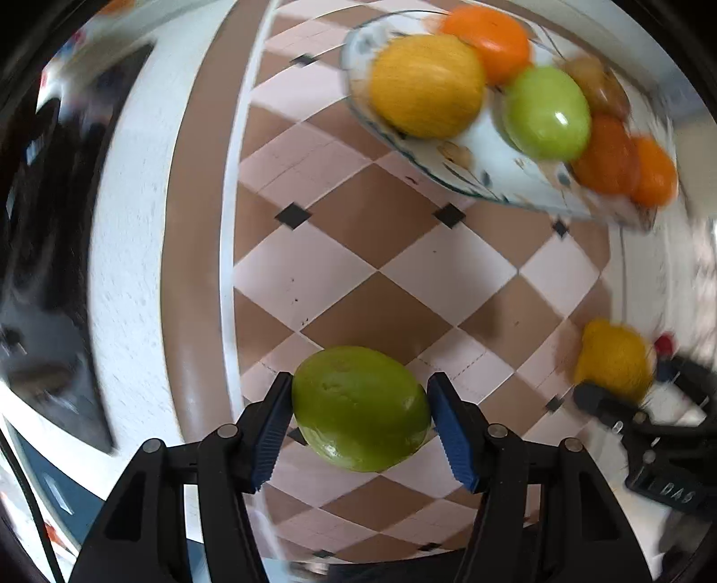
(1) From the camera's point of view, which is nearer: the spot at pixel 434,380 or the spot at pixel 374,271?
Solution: spot at pixel 434,380
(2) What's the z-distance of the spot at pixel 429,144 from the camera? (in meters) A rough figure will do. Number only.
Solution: 0.12
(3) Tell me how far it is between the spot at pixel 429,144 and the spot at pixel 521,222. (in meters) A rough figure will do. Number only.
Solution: 0.07
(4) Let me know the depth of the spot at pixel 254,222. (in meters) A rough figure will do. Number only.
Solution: 0.13
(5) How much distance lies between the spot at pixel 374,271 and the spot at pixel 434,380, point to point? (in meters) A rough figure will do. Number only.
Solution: 0.06
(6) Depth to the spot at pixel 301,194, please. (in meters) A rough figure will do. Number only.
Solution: 0.13
